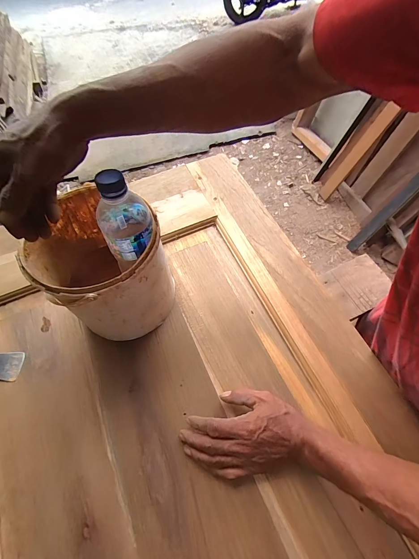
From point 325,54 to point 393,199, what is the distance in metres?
1.32

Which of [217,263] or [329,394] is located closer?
[329,394]

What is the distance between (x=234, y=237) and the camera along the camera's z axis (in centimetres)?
59.4

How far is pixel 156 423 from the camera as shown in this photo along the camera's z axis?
43.6 centimetres

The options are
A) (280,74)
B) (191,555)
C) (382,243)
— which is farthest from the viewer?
(382,243)

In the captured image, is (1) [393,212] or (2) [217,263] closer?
(2) [217,263]

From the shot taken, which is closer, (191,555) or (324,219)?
(191,555)

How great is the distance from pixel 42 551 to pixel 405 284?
0.55 meters

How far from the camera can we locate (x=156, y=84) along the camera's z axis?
0.29 m

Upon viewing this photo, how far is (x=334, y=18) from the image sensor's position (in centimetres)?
23.1

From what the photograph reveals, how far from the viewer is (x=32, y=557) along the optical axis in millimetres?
366

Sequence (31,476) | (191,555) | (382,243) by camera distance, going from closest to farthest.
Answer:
1. (191,555)
2. (31,476)
3. (382,243)

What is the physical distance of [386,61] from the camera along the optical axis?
23.0 centimetres

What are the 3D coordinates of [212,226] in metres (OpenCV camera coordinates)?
(0.007, -0.112, 0.613)

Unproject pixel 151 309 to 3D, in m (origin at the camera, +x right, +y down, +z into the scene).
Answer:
(-0.090, 0.047, 0.454)

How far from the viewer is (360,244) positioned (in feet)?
4.79

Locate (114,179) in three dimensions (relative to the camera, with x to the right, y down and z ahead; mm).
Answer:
(-103, -109, 316)

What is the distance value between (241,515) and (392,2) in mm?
538

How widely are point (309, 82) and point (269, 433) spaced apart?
1.329 feet

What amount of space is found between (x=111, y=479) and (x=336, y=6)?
1.888 feet

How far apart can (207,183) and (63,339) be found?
0.44m

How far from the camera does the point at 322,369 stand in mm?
461

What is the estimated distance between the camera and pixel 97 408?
1.460 feet
